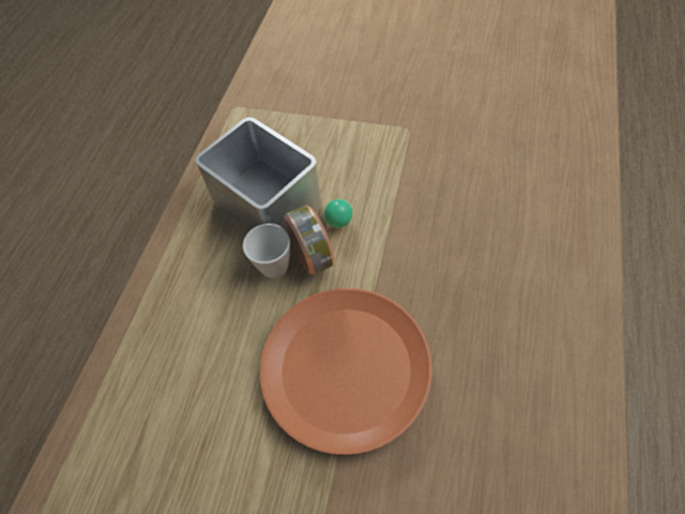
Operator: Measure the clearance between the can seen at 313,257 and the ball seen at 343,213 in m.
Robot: About 0.02 m.
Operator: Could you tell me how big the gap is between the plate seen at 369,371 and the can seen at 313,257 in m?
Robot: About 0.02 m.
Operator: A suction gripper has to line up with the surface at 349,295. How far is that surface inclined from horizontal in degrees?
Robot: About 33°.
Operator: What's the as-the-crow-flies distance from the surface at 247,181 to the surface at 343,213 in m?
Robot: About 0.17 m.
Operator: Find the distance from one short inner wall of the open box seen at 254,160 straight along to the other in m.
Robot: About 0.12 m.
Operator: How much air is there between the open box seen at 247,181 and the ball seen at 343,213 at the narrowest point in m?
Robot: About 0.02 m.
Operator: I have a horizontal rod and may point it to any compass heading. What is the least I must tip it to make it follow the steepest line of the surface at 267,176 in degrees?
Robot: About 0°.
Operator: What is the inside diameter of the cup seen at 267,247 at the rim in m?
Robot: About 0.05 m.
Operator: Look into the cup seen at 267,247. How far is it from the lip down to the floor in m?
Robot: About 0.06 m.
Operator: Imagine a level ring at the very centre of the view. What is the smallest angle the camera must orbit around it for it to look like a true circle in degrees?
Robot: About 31°.
